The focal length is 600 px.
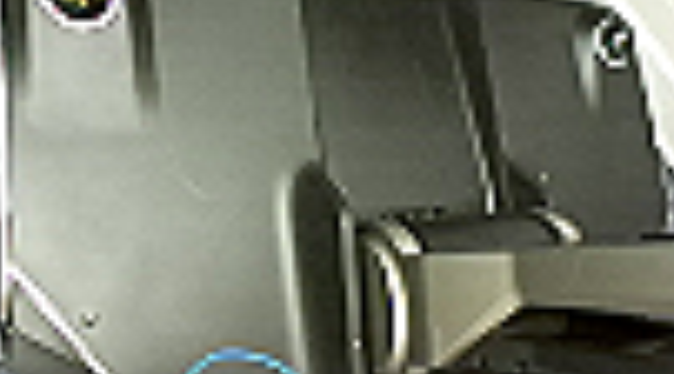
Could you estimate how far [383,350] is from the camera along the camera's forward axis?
1.347ft

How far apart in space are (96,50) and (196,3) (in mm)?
87

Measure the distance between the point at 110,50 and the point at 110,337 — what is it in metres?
0.202

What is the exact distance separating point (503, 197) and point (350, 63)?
0.632ft

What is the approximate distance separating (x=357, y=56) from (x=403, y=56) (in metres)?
0.051

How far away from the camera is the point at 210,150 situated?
46.0cm

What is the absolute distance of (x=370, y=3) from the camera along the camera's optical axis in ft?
1.990

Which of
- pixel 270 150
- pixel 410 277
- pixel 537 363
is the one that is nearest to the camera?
pixel 537 363

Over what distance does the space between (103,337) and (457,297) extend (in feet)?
0.761

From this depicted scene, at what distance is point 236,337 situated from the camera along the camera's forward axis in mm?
432

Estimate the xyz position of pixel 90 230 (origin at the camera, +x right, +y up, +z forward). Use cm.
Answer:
(-16.6, -3.0, 41.5)

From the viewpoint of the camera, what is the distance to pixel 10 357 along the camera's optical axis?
0.450 metres

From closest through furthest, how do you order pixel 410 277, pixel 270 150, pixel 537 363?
pixel 537 363, pixel 410 277, pixel 270 150

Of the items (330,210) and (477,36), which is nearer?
(330,210)

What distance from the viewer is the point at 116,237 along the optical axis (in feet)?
1.379

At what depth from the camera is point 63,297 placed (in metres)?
0.397

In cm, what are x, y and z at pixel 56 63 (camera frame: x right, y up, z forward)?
(-19.1, 8.4, 43.0)

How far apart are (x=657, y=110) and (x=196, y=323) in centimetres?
93.4

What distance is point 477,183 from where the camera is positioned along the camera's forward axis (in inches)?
22.70

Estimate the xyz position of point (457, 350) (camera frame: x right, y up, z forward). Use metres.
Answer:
(0.074, -0.101, 0.359)

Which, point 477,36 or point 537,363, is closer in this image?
point 537,363

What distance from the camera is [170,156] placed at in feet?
1.470

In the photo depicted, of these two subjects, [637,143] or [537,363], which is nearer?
[537,363]
